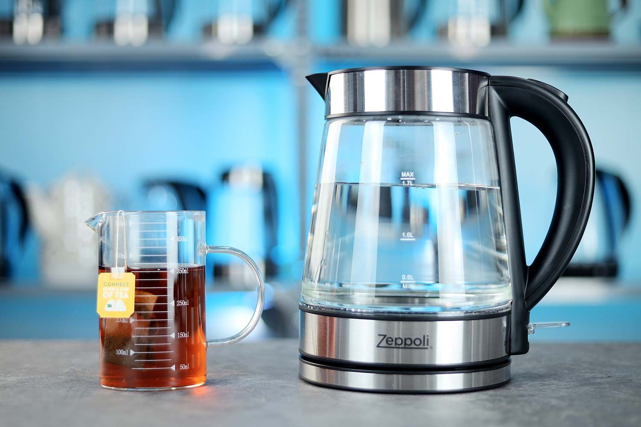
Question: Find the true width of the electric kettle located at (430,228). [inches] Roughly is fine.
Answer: Around 8 inches.

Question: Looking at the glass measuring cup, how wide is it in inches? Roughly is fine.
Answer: Around 5 inches.

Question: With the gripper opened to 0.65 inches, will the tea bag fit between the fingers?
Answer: No.

